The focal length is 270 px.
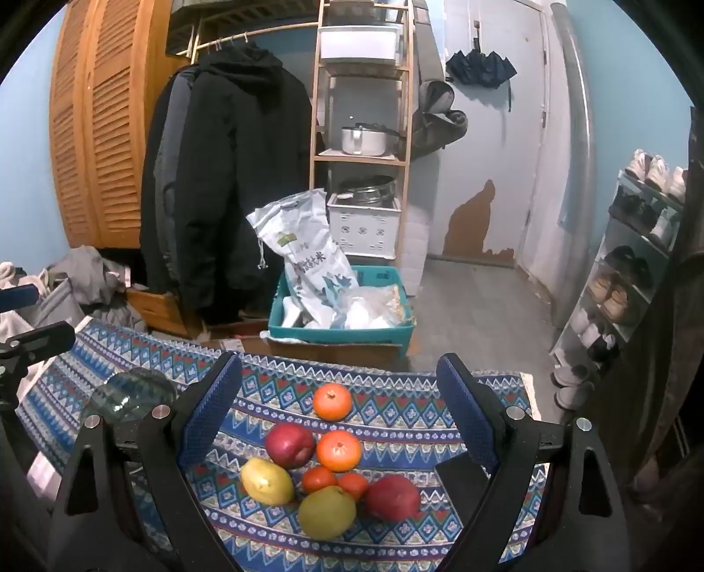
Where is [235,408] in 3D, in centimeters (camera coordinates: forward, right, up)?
(40.0, -17.8, -20.8)

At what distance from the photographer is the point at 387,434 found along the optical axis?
395 mm

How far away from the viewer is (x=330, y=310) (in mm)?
694

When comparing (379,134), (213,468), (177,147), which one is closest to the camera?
(213,468)

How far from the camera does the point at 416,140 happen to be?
751 millimetres

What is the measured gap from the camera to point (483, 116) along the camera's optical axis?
3.896ft

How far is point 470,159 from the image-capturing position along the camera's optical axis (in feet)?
4.424

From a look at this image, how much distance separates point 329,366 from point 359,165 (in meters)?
0.818

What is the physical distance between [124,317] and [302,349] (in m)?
0.847

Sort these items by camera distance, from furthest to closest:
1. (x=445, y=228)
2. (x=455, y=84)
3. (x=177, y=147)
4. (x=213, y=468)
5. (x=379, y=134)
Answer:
(x=445, y=228), (x=455, y=84), (x=379, y=134), (x=177, y=147), (x=213, y=468)

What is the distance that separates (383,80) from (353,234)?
2.116 feet

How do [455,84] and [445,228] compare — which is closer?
[455,84]

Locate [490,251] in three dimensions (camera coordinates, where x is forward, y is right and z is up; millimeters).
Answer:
(1644, 1022, 225)

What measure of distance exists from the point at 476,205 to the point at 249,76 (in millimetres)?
1447

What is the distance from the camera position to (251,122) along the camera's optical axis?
1.977 ft

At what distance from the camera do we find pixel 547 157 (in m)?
1.179

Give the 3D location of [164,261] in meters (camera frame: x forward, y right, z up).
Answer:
(0.704, -0.538, 0.072)

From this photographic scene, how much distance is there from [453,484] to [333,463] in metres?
0.187

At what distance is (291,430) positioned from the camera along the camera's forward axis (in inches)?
13.16

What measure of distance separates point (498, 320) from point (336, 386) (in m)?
1.125

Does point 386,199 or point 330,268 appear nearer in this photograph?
point 330,268

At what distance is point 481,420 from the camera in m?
0.072

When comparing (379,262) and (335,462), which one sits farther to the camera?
(379,262)
